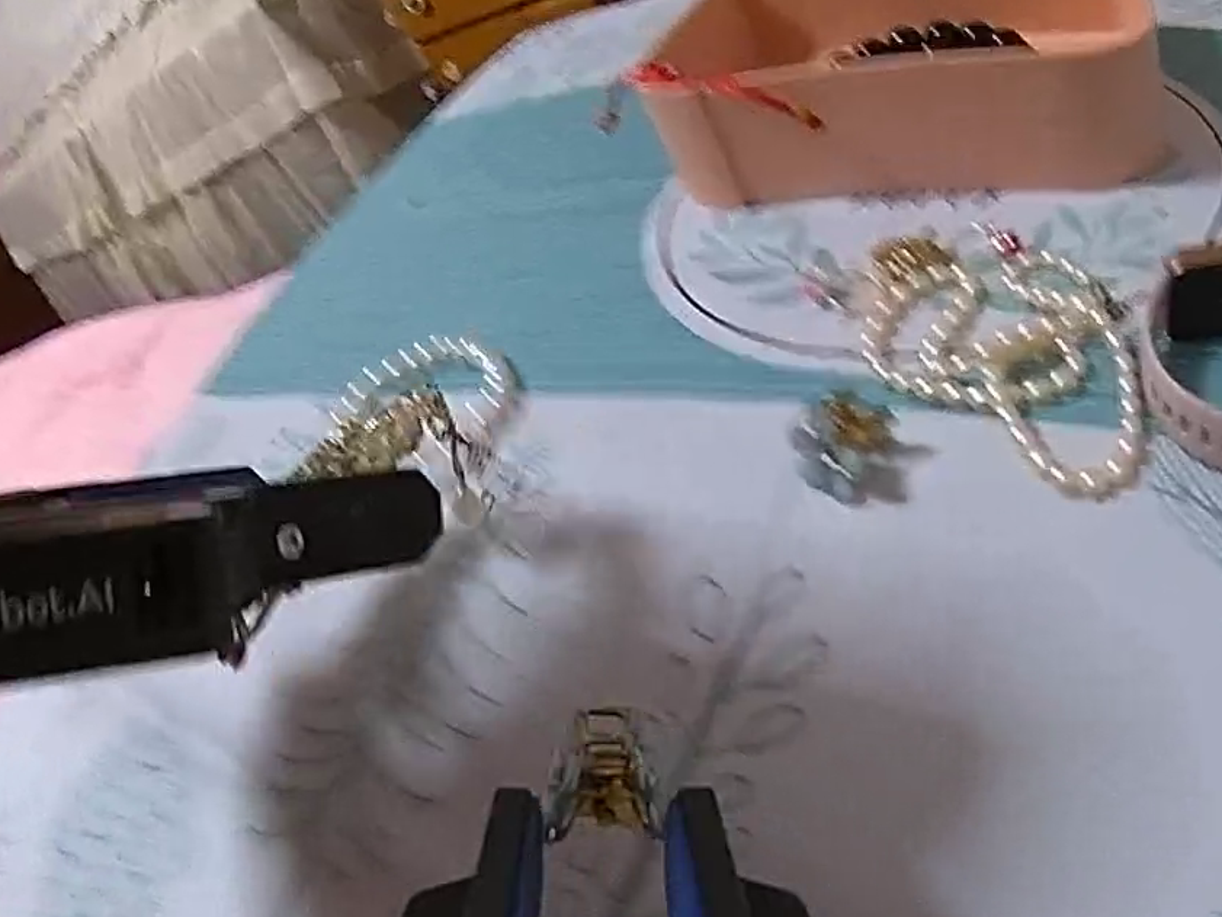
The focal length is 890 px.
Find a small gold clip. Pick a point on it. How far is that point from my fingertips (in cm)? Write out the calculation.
Where the fingertips would meet: pixel (608, 827), depth: about 12.9 cm
Small gold clip: pixel (602, 782), depth: about 13.7 cm
Ahead = object depth - fingertip depth = 13.7 - 12.9 = 0.8 cm
Right of the fingertips: about -0.1 cm
Down from the fingertips: about -0.5 cm
Total distance = sqrt(ahead^2 + right^2 + down^2) = sqrt(0.8^2 + (-0.1)^2 + (-0.5)^2) = 0.9 cm
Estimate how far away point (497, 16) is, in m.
1.066
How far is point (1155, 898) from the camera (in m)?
0.116
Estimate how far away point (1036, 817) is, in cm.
13.4
